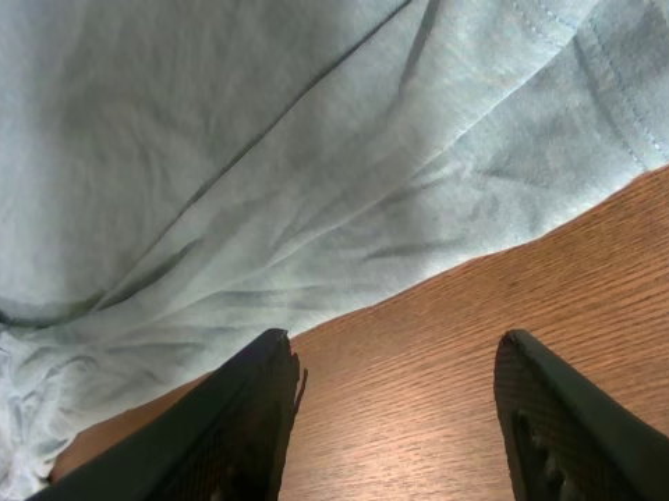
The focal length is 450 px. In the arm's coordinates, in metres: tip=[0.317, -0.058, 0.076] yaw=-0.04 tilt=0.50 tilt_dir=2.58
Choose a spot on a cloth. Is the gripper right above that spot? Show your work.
Cloth: pixel (239, 160)
Going straight down, the gripper lands at: (494, 302)
Gap right in the image ≈ -0.117 m
Gap up in the image ≈ 0.053 m
Image right, in the arm's axes = (cos(yaw), sin(yaw)) = (cos(-0.04), sin(-0.04)) = (0.999, -0.040)
Image up, in the arm's axes = (-sin(yaw), cos(yaw)) = (0.040, 0.999)
Move = gap right * image right + gap up * image up = -0.117 * (0.999, -0.040) + 0.053 * (0.040, 0.999) = (-0.115, 0.058) m
Target = tip + move = (0.317, -0.058) + (-0.115, 0.058) = (0.202, 0.000) m
Length of the move = sqrt((-0.115)^2 + 0.058^2) = 0.129 m
Lined up (within 0.02 m)? 0.129 >= 0.02, so no
